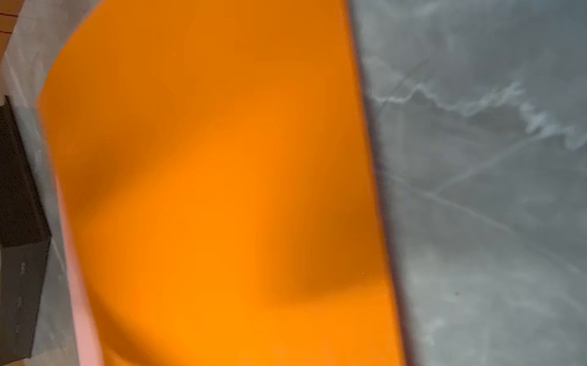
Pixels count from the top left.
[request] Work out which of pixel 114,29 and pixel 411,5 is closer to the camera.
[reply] pixel 411,5
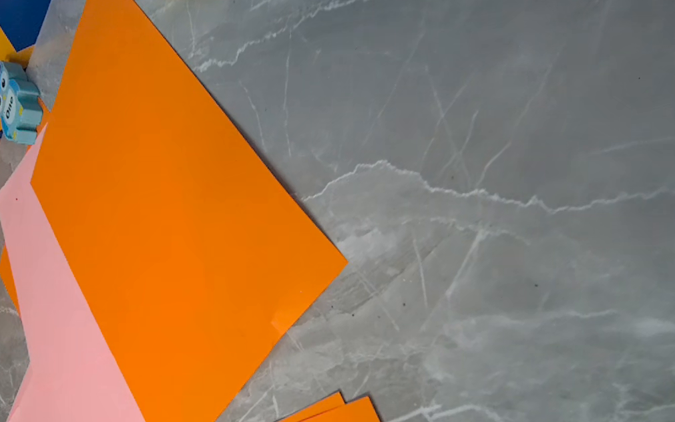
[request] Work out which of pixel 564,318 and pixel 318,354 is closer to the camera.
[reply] pixel 564,318
